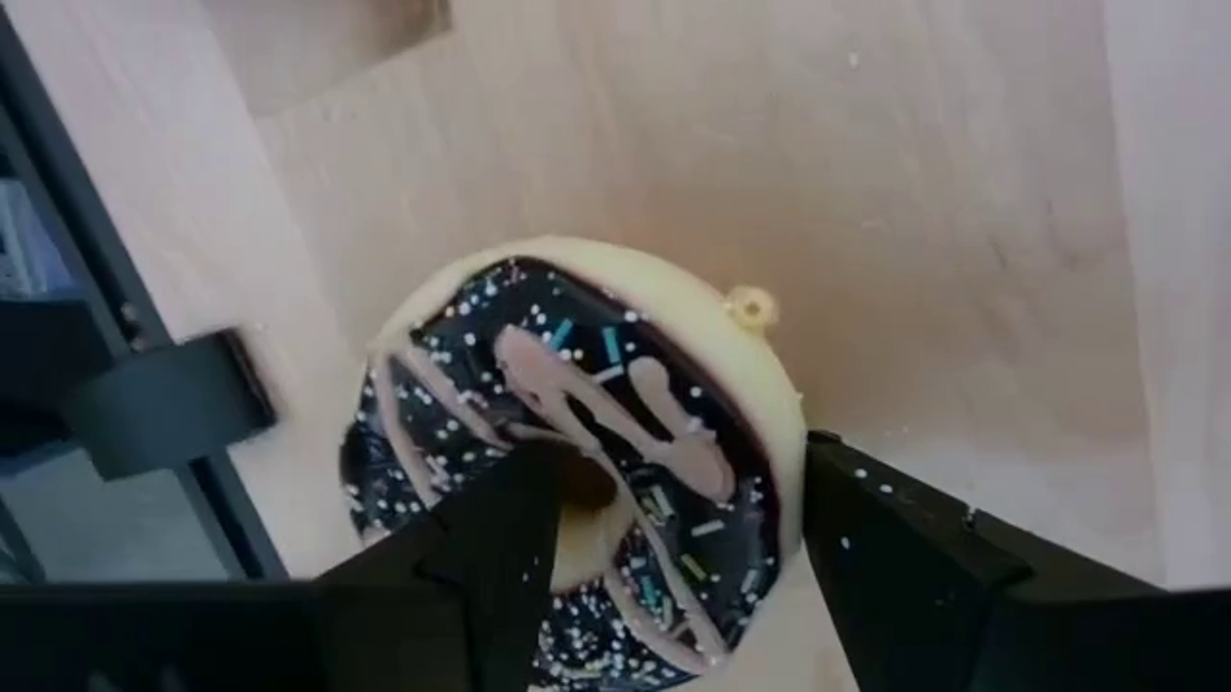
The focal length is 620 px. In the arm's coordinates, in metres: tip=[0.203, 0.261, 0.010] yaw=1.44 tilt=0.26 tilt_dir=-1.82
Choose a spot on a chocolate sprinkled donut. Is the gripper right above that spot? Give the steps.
Chocolate sprinkled donut: at (535, 362)
Going straight down, the gripper lands at: (678, 454)
Offset right in the image ~ -0.019 m
Offset up in the image ~ 0.022 m
Image right, in the arm's axes = (cos(yaw), sin(yaw)) = (cos(1.44), sin(1.44)) = (0.130, 0.991)
Image up, in the arm's axes = (-sin(yaw), cos(yaw)) = (-0.991, 0.130)
Move = offset right * image right + offset up * image up = -0.019 * (0.130, 0.991) + 0.022 * (-0.991, 0.130) = (-0.024, -0.016) m
New position = tip + move = (0.203, 0.261) + (-0.024, -0.016) = (0.179, 0.245) m
Distance to move = sqrt((-0.024)**2 + (-0.016)**2) = 0.029 m
Lined up (within 0.02 m)? 0.029 >= 0.02, so no
